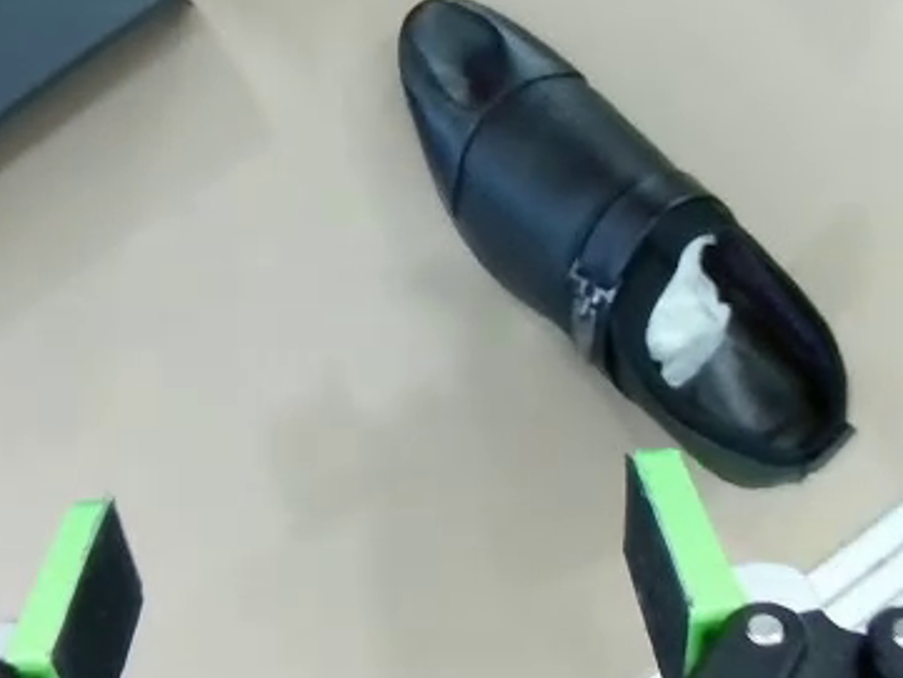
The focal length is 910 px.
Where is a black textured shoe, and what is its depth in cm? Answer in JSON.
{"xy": [611, 241], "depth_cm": 34.8}
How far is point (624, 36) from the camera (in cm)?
43.9
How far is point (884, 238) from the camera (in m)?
0.414
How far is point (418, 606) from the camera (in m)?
0.418
